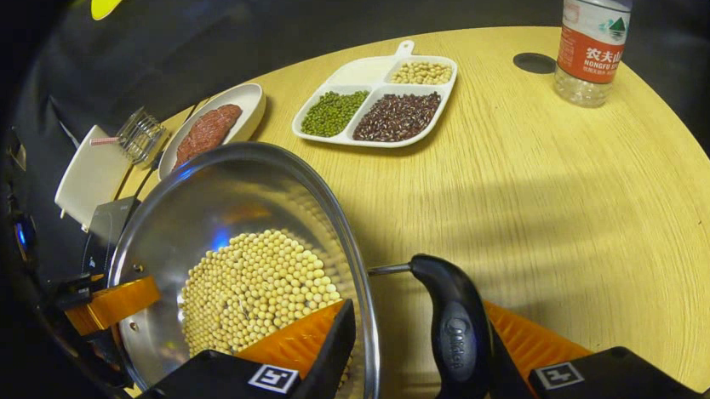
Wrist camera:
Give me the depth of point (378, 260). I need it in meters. 0.181 m
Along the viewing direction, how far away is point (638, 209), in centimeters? 11.5 cm
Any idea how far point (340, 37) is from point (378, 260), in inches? 16.9 in
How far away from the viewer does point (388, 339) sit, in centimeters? 14.8 cm
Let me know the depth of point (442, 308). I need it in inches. 3.9 in
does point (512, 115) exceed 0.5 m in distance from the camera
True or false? False
